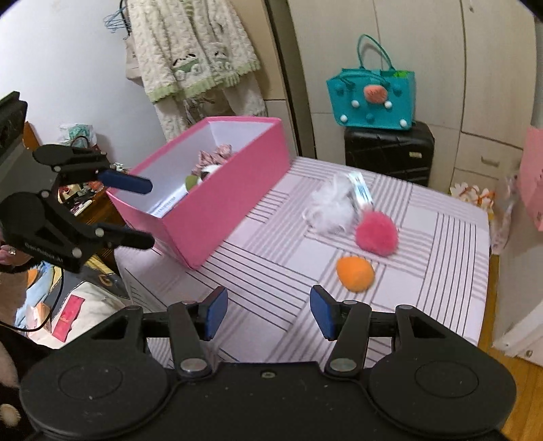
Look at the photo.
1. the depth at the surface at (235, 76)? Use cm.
102.4
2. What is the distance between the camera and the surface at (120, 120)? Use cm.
125.2
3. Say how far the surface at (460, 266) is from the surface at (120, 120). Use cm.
170.4
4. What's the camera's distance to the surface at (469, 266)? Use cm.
26.3
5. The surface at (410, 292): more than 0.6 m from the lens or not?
no
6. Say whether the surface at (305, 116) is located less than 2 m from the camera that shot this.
yes
